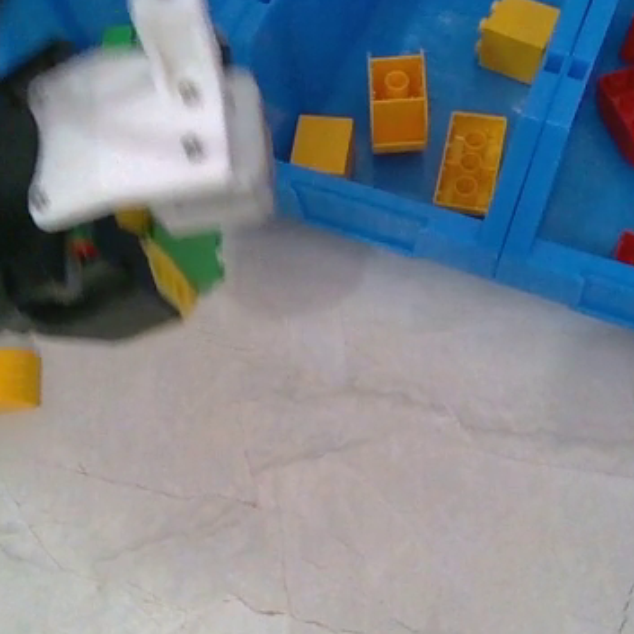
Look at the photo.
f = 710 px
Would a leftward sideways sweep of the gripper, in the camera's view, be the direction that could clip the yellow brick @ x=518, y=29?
no
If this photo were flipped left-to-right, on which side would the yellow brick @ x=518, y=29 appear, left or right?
left
